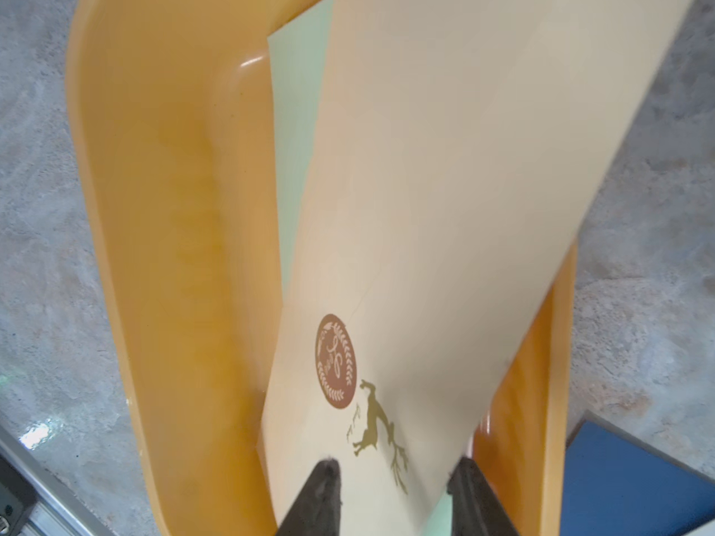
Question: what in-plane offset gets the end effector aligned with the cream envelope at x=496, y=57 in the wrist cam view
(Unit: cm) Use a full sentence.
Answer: Centering the claw on the cream envelope at x=496, y=57 means moving it 2.1 centimetres right and 8.8 centimetres up.

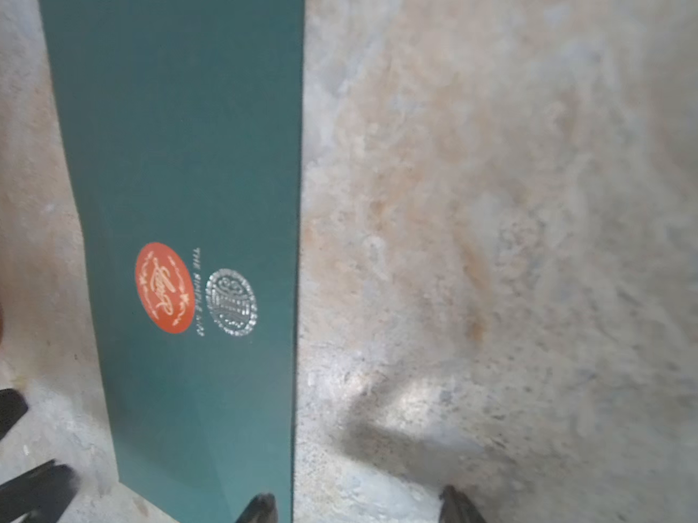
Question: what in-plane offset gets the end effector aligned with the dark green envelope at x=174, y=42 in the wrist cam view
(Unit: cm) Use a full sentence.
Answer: Centering the claw on the dark green envelope at x=174, y=42 means moving it 5.5 centimetres left and 10.4 centimetres up.

